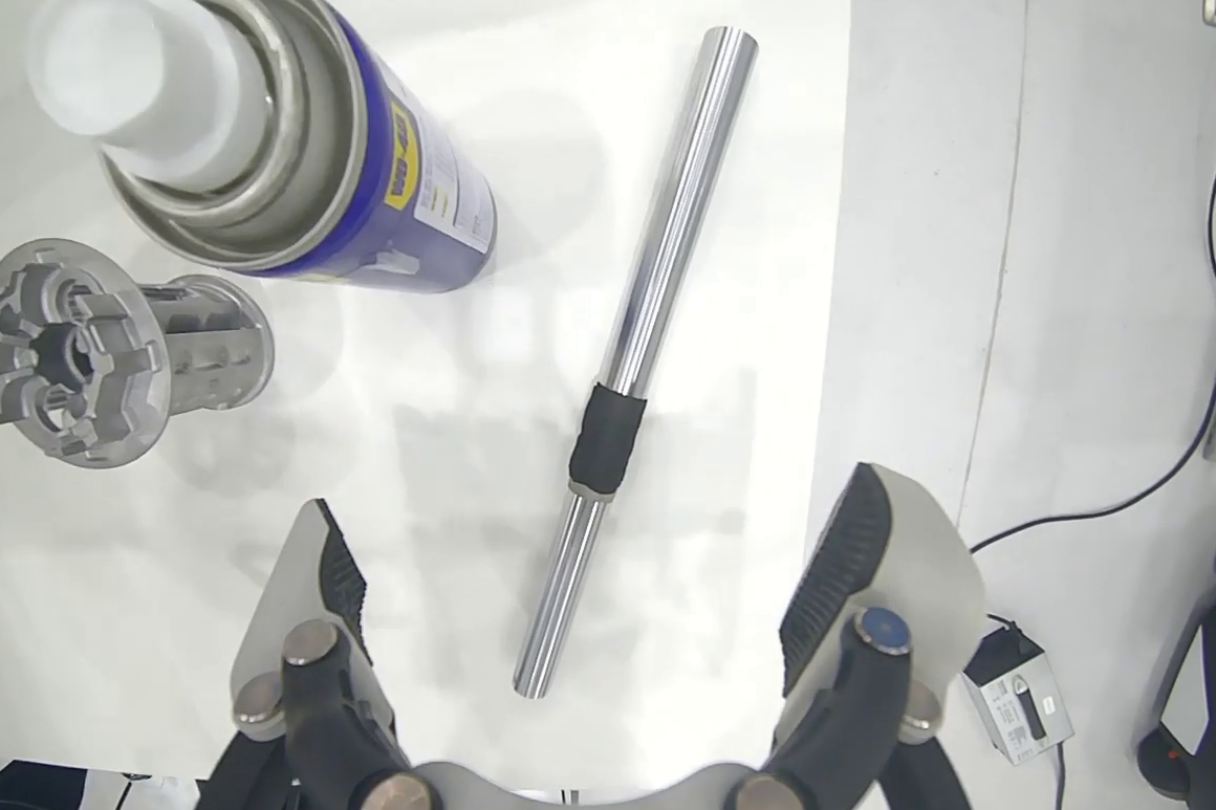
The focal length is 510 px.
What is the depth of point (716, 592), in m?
0.20
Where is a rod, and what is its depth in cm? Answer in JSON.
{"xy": [676, 228], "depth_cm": 15.4}
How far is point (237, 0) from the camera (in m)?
0.06
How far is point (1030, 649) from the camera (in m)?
0.78
